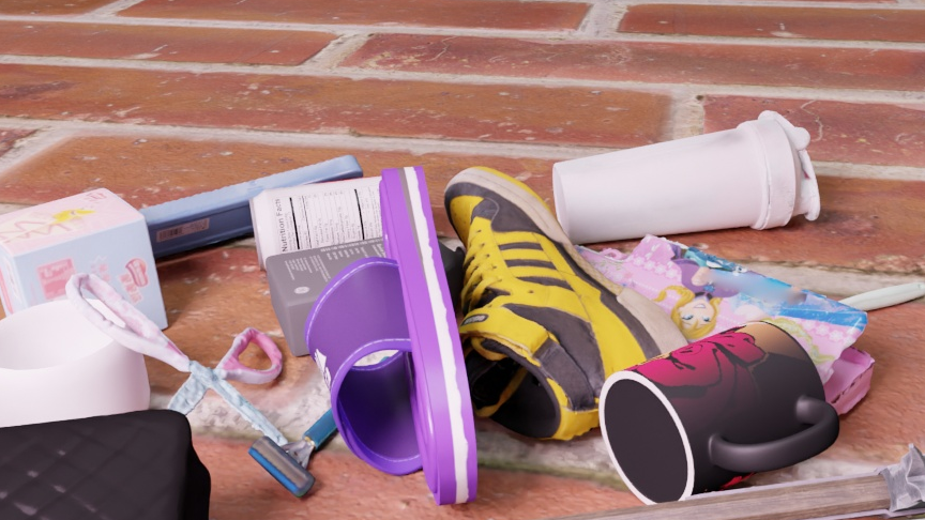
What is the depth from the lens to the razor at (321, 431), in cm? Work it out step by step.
Edge pixels: (386, 350), (296, 497)
True size across the line of sight ≈ 10.9 cm
Apparent size = sqrt((386 - 296)^2 + (497 - 350)^2) = 172 px
Focal length ≈ 980 px
Depth = focal length * true size / apparent size = 980 * 10.9 / 172 = 62.1 cm
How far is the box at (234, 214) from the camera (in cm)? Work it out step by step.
Edge pixels: (149, 231), (362, 175)
True size across the line of sight ≈ 19.4 cm
Apparent size = sqrt((362 - 149)^2 + (231 - 175)^2) = 220 px
Depth = focal length * true size / apparent size = 980 * 19.4 / 220 = 86.4 cm
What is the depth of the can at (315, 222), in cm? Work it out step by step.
Edge pixels: (253, 230), (380, 211)
True size across the line of sight ≈ 10.6 cm
Apparent size = sqrt((380 - 253)^2 + (230 - 211)^2) = 128 px
Depth = focal length * true size / apparent size = 980 * 10.6 / 128 = 81.2 cm
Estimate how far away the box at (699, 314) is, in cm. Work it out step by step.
Edge pixels: (578, 246), (869, 388)
True size across the line of sight ≈ 22.2 cm
Apparent size = sqrt((869 - 578)^2 + (388 - 246)^2) = 324 px
Depth = focal length * true size / apparent size = 980 * 22.2 / 324 = 67.1 cm
